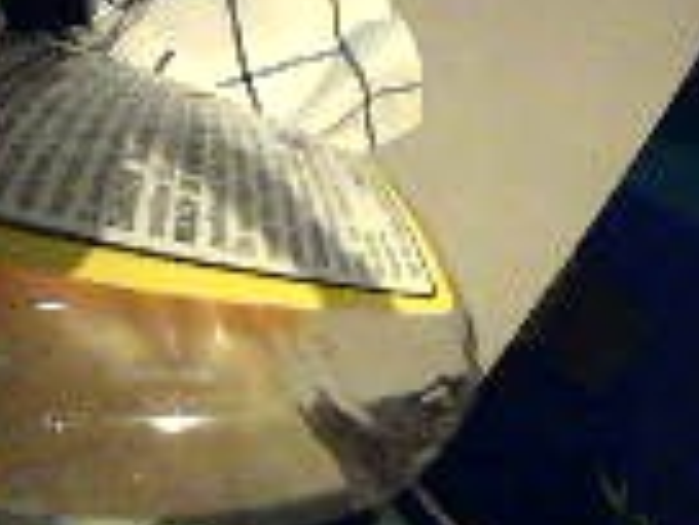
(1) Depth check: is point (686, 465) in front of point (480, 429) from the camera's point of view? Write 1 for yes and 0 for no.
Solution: 1
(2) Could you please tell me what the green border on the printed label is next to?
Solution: The label's border is actually yellow, not green, and it is next to the shiny, brownish surface of the rounded object.
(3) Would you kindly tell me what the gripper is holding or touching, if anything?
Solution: No gripper fingers can be clearly made out in this view, so I can't tell whether it is holding or touching anything.
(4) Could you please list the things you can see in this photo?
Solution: Shiny rounded object with a printed label, white item with dark grid lines, beige surface, dark blue area
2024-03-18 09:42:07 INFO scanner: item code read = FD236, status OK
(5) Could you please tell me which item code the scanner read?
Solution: The scanner read the item code FD236.
